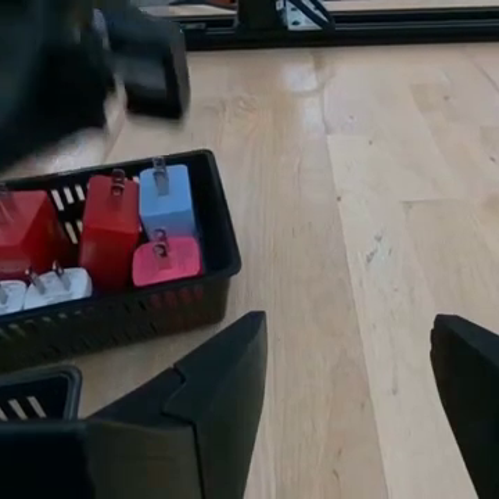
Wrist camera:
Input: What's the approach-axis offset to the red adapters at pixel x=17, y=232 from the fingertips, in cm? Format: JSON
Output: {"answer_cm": 11.7}
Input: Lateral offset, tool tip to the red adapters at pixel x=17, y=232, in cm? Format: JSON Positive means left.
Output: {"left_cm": 15.6}
